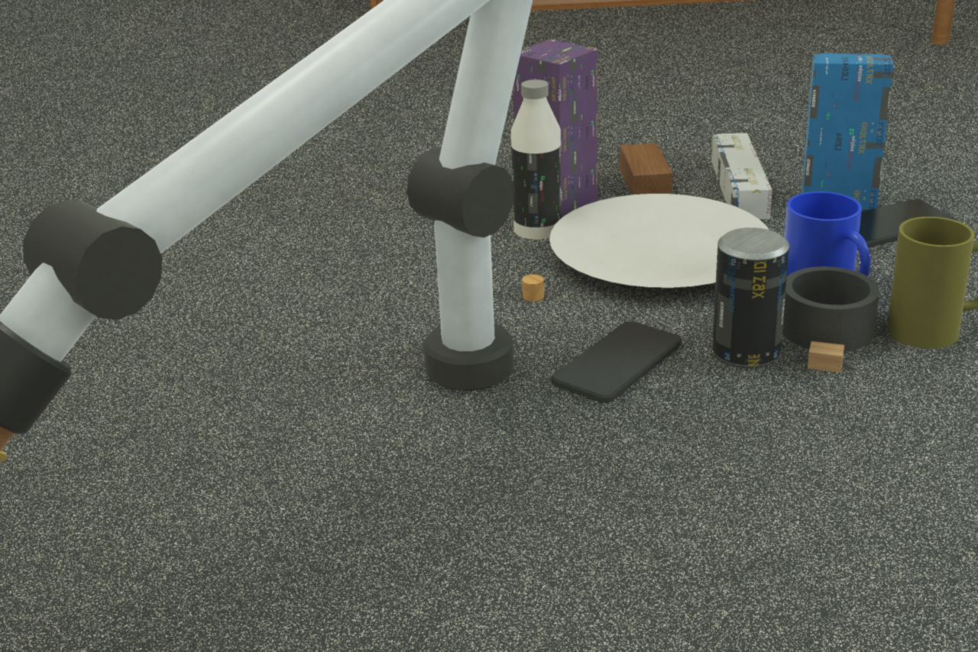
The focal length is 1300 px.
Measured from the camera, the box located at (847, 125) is 1.51 m away.
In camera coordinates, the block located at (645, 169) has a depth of 1.61 m.
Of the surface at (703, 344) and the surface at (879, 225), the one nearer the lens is the surface at (703, 344).
